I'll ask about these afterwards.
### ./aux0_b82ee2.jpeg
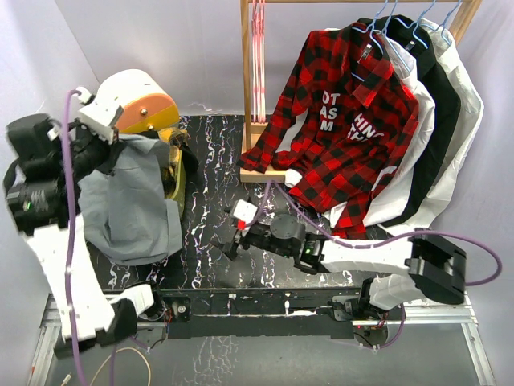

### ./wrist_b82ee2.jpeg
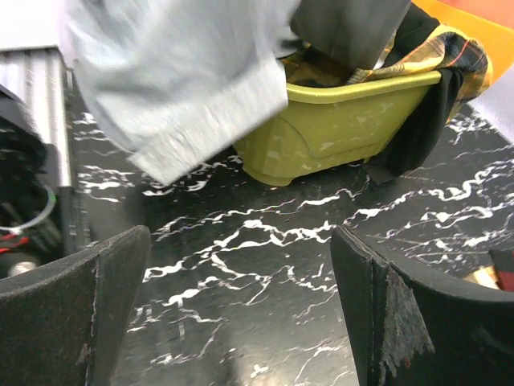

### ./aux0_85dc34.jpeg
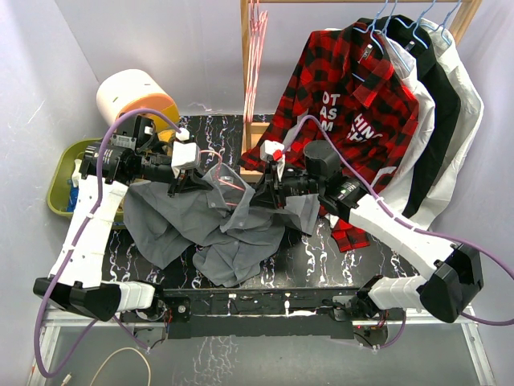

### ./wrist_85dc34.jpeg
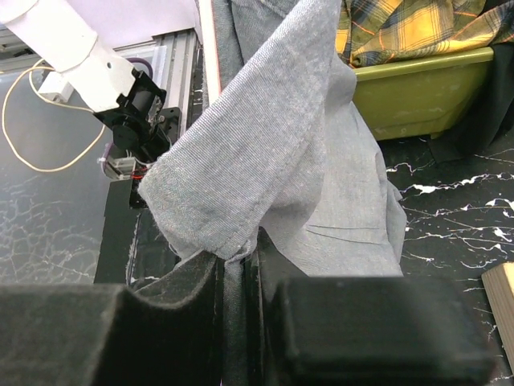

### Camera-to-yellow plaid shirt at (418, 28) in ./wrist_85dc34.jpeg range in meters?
roughly 0.418 meters

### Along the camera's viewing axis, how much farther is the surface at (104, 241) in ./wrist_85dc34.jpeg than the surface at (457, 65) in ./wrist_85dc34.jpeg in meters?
roughly 0.154 meters

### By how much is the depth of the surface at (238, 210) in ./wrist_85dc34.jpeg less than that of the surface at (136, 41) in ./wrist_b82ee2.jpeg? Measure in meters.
0.140 meters

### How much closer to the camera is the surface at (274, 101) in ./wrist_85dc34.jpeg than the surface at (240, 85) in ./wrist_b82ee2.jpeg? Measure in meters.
0.163 meters

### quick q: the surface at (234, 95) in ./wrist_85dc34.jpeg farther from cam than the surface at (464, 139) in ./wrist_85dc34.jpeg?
no

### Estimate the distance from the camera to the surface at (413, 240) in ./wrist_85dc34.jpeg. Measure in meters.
roughly 0.401 meters

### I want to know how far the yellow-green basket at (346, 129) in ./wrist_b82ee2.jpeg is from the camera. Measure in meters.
roughly 0.349 meters

